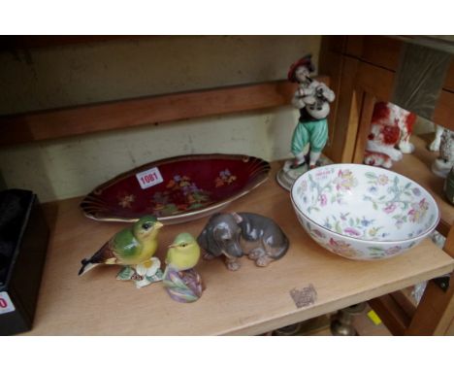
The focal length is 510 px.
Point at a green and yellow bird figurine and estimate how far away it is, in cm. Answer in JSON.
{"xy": [131, 252], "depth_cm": 52.8}
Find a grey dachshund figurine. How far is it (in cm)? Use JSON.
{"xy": [243, 239], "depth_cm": 57.2}
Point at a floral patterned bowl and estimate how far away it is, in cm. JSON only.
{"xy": [363, 211], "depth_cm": 64.2}
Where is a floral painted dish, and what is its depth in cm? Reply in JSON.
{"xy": [176, 187], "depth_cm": 69.2}
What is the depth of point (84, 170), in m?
0.706
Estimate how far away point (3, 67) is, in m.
0.608
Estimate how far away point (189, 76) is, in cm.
67.6
